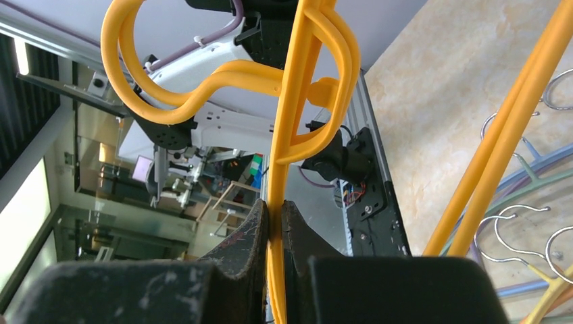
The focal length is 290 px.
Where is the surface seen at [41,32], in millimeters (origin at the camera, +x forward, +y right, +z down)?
(672, -570, -307)

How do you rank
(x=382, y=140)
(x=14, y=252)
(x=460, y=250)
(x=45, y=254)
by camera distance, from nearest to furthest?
(x=460, y=250) < (x=382, y=140) < (x=14, y=252) < (x=45, y=254)

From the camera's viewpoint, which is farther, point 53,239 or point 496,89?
point 53,239

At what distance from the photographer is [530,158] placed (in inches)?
12.73

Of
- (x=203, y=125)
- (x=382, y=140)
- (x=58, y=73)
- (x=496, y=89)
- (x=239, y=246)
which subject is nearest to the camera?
(x=239, y=246)

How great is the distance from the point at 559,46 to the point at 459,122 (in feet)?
1.206

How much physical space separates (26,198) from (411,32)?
4.781 metres

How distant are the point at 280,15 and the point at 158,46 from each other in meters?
0.567

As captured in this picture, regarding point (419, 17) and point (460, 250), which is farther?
point (419, 17)

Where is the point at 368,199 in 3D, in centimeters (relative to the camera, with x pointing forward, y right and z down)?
(53.9, 15.1, 6.5)

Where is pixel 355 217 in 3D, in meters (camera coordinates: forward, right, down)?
(0.563, 0.132, 0.102)

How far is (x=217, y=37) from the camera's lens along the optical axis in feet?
1.127

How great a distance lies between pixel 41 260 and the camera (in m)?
4.089

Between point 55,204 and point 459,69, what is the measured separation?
516.6 centimetres

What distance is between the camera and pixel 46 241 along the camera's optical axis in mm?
4104

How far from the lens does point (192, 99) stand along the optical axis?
0.129m

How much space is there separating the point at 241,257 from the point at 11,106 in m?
4.404

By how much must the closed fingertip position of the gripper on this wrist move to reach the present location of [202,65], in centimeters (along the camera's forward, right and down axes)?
(21.5, -10.2, -14.4)

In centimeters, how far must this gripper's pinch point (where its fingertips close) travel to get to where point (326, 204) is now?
54.6

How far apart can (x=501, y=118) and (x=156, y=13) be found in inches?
29.18

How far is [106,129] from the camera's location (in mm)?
3967

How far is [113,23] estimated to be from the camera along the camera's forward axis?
11.7cm

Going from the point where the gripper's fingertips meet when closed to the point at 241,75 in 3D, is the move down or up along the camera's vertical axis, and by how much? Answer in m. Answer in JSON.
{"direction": "up", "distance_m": 0.058}

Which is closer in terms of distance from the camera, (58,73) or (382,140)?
(382,140)

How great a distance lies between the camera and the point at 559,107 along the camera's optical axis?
313mm

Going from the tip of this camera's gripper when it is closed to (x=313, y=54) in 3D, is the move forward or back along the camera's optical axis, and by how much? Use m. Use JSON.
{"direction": "back", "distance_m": 0.036}

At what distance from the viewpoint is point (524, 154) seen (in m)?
0.330
